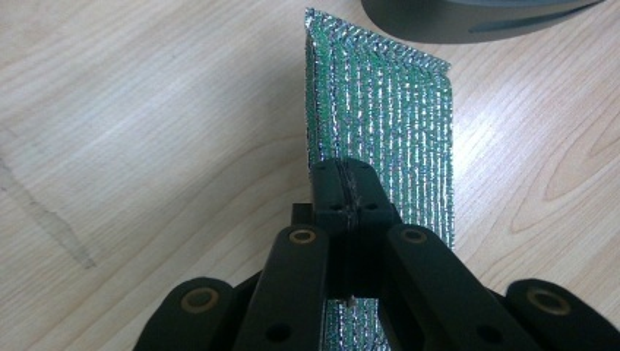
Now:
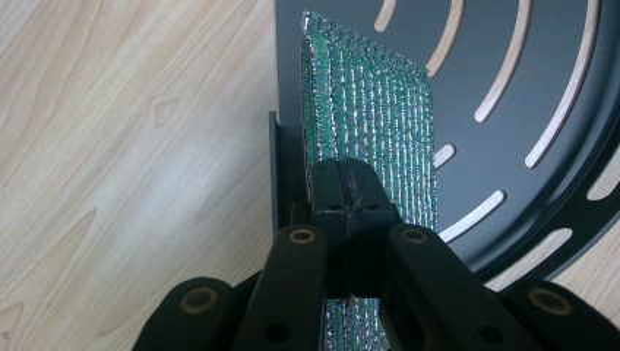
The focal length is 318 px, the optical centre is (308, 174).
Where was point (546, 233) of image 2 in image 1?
out of view
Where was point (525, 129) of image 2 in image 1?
out of view
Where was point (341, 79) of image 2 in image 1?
moved
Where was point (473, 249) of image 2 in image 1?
out of view
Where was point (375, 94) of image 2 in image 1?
moved
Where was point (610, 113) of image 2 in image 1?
out of view
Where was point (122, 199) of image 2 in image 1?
out of view
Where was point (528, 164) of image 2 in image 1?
out of view
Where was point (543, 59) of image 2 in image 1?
out of view
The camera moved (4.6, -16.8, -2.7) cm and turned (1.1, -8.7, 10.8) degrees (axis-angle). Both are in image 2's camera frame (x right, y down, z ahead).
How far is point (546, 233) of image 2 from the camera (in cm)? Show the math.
In image 1: out of view, so can't triangulate
Depth ~ 17.6 cm
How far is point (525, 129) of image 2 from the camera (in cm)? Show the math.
In image 1: out of view, so can't triangulate
Depth ~ 18.6 cm
